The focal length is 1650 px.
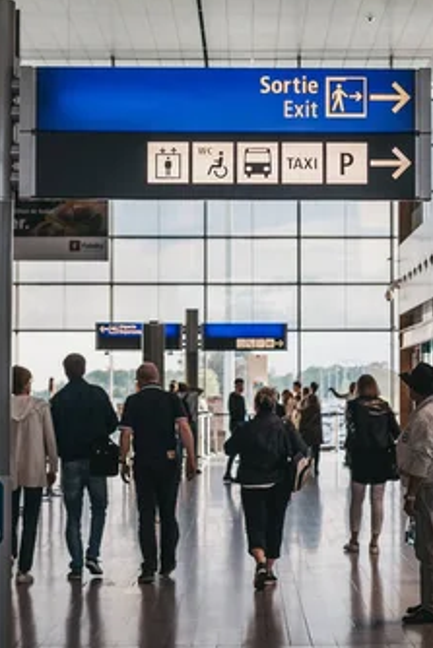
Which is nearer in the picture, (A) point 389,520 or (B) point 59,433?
(B) point 59,433

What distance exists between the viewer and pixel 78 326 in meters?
43.9

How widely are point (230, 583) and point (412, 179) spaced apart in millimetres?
6119

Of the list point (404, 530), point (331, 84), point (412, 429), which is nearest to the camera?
point (331, 84)

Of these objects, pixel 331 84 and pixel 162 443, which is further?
pixel 162 443

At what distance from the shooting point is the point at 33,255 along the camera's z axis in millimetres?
27922

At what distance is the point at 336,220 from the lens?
44103mm

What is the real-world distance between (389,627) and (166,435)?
310cm

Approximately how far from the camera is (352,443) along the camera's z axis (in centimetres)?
1518

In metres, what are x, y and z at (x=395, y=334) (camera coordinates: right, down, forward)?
(4.76, 0.28, 44.00)

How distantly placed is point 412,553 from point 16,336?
29.3 metres

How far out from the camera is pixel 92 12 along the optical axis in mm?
26611

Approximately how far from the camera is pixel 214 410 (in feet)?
146

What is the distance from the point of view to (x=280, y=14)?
26.6 metres

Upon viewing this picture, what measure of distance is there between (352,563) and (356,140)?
25.0 ft

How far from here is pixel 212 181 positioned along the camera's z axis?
25.4ft

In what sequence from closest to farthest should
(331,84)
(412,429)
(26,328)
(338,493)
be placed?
(331,84), (412,429), (338,493), (26,328)

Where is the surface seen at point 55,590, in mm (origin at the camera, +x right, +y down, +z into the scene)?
(-1235, 2045, 12741)

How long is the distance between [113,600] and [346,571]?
2791 mm

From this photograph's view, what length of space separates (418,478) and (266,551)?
2086 millimetres

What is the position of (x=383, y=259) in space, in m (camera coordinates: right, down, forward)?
(4.46, -1.74, 43.98)

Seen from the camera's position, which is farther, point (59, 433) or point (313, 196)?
point (59, 433)

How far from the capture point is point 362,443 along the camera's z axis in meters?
15.1
